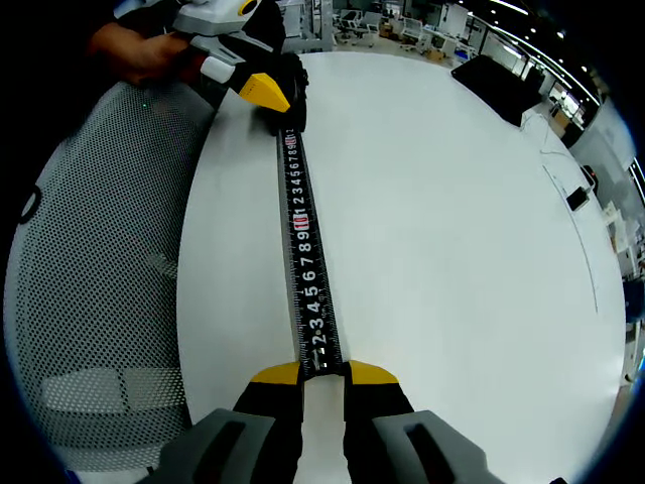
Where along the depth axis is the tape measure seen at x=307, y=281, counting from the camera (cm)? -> roughly 13.0 cm
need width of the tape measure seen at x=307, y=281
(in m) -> roughly 0.025 m
